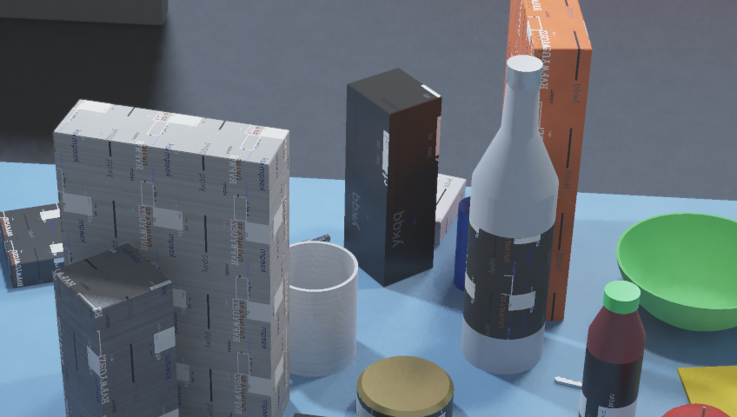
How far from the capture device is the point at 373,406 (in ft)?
4.814

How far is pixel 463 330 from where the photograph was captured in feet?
5.154

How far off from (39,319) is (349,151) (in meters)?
0.335

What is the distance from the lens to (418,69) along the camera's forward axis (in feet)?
12.858

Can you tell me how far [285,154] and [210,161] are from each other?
0.067 metres

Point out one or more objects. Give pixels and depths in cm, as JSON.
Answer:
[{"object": "box", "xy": [32, 243], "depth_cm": 167.1}, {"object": "mug", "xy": [322, 310], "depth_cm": 151.1}]

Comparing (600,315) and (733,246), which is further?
(733,246)

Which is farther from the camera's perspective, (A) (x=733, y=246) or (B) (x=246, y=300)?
(A) (x=733, y=246)

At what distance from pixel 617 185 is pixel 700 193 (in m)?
0.170

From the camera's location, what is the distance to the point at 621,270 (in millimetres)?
1608

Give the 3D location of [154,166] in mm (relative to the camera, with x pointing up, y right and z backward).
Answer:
(33, -170, -1355)

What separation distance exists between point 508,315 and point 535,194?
12.6 centimetres

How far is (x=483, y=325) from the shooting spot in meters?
1.538

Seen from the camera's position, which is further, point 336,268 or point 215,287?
point 336,268

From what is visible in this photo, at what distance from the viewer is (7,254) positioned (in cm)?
166.4

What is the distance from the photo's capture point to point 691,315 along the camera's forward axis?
1568mm

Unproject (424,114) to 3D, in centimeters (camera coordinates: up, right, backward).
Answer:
(8.8, 5.2, -159.2)

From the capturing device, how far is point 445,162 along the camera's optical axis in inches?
140.90
